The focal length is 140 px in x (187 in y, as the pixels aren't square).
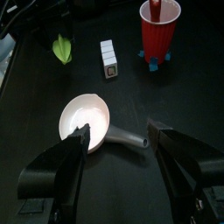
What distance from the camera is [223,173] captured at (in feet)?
0.231

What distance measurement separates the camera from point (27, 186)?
0.070 meters

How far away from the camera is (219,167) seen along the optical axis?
0.071 m

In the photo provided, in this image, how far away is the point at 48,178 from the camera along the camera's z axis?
7.0 centimetres

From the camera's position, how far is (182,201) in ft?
0.325
